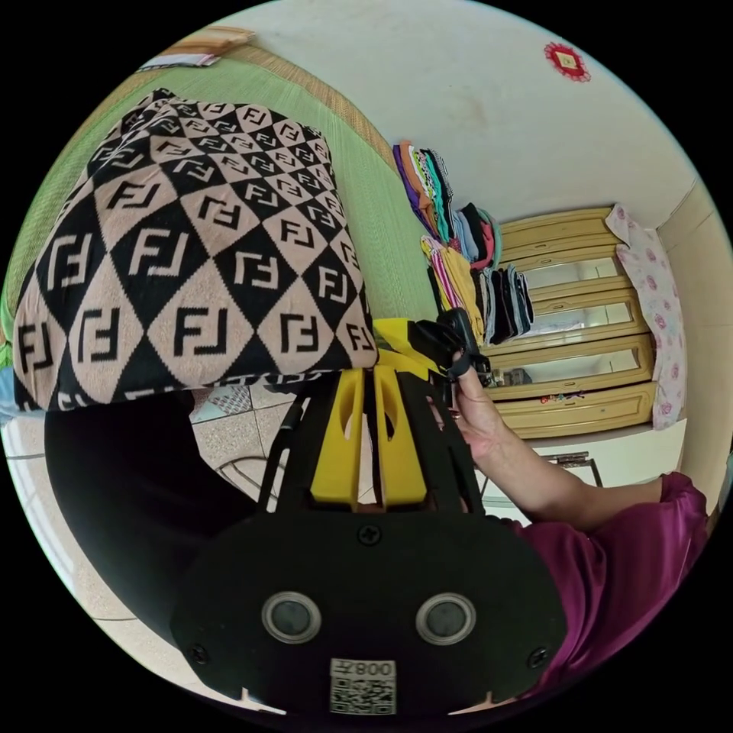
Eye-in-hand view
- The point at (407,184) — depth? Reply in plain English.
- In this image, the depth of the point at (407,184) is roughly 0.816 m.
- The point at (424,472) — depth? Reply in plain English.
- In this image, the depth of the point at (424,472) is roughly 0.069 m.
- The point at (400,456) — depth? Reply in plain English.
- In this image, the depth of the point at (400,456) is roughly 0.073 m.
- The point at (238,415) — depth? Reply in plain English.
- In this image, the depth of the point at (238,415) is roughly 0.748 m.
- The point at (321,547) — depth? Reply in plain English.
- In this image, the depth of the point at (321,547) is roughly 0.044 m.
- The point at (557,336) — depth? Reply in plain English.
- In this image, the depth of the point at (557,336) is roughly 1.462 m.
